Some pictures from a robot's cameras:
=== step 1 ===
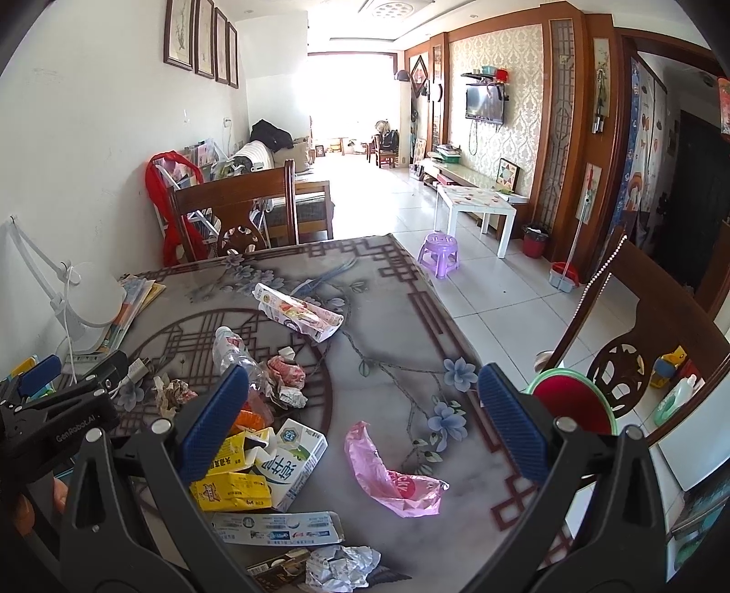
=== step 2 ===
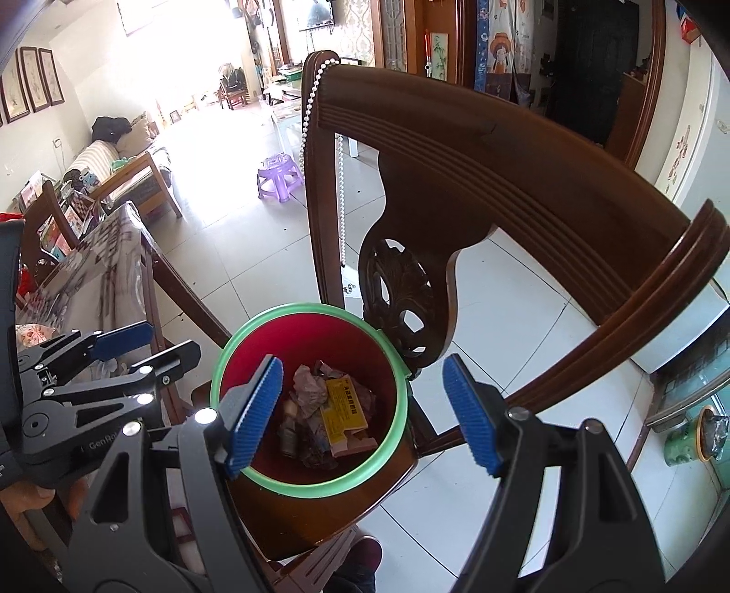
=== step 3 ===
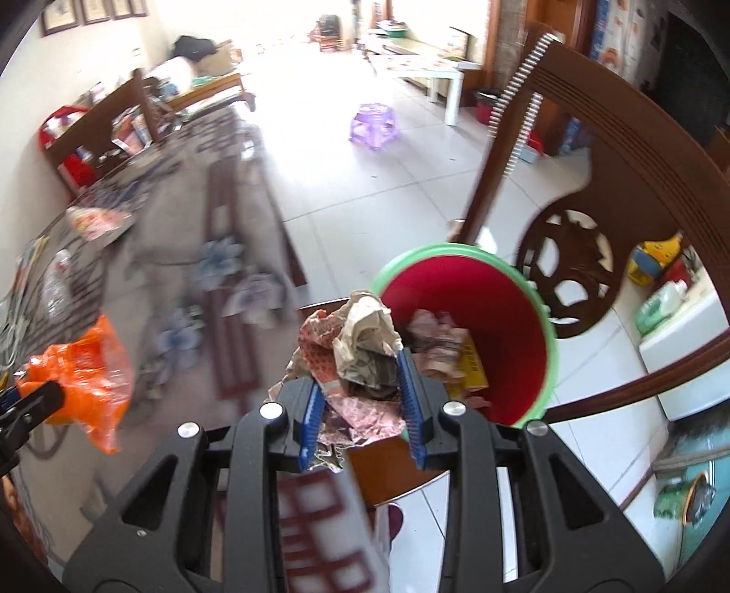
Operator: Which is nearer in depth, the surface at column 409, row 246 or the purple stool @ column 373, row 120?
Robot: The surface at column 409, row 246.
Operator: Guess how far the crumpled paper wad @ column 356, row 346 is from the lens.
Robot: About 0.3 feet.
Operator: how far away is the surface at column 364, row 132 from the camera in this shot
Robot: About 5.2 feet.
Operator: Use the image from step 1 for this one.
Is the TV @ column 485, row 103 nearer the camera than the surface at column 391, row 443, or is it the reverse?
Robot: The surface at column 391, row 443.
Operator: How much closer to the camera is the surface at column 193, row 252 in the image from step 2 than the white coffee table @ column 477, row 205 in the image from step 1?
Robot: 1.5 feet.
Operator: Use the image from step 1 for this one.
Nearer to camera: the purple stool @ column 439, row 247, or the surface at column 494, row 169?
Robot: The purple stool @ column 439, row 247.
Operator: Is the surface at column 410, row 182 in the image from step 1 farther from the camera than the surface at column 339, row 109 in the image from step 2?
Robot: Yes.
